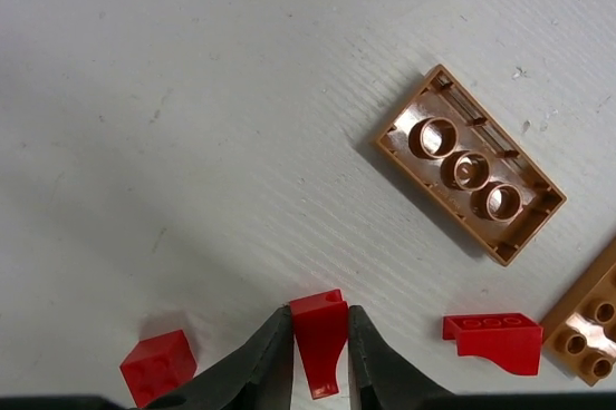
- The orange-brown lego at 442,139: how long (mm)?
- Roughly 62 mm at its longest.
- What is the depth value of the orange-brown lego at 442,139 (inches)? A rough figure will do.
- It's about 6 in away.
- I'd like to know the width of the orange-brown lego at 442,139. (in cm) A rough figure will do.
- I'd say 3 cm.
